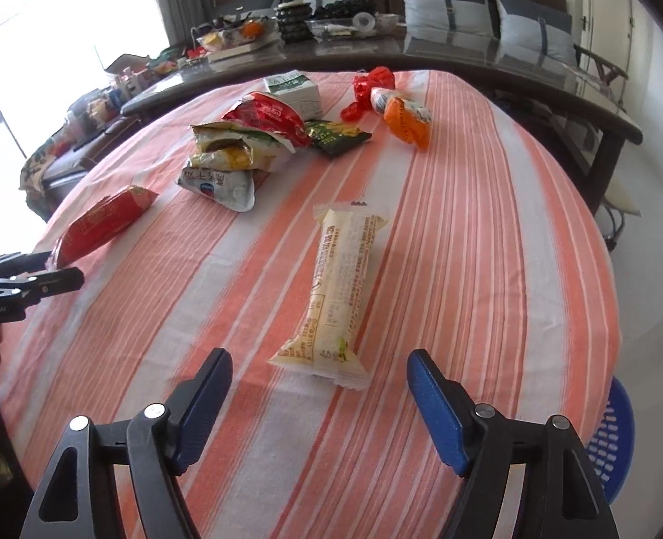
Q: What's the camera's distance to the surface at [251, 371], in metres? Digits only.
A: 0.125
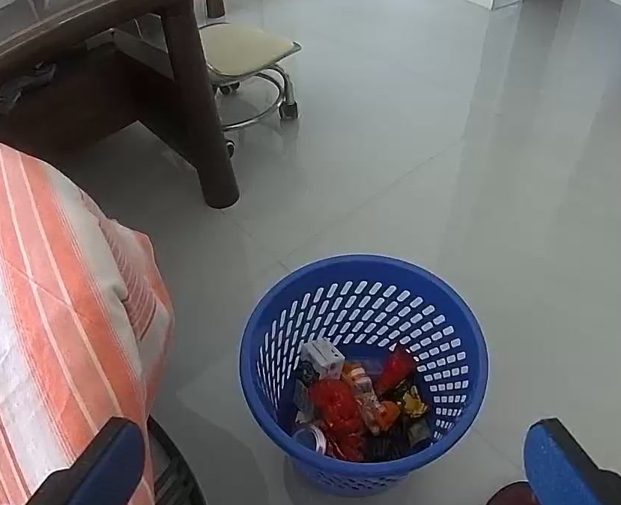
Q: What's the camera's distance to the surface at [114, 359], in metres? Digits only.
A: 0.210
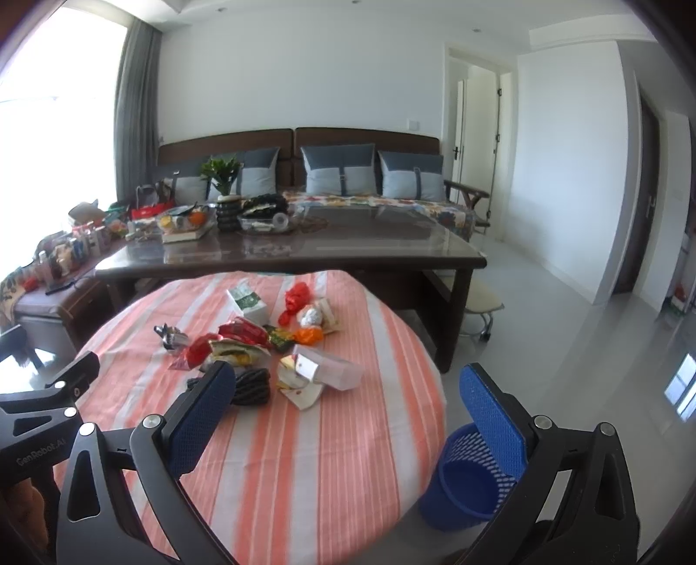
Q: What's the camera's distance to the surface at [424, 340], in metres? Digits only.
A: 1.094
